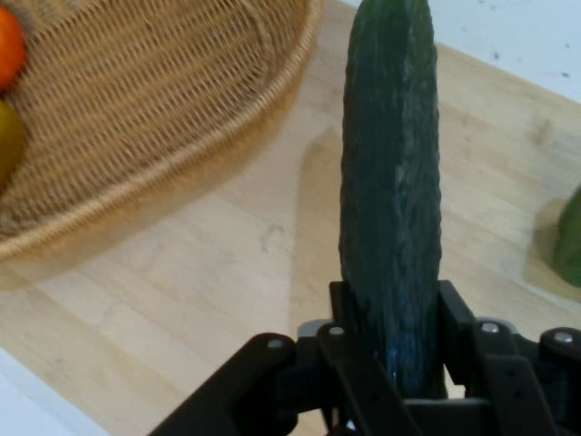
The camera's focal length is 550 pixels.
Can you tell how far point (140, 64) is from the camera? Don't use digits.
forty-three centimetres
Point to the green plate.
no green plate visible
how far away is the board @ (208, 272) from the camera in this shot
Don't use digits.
thirty-seven centimetres
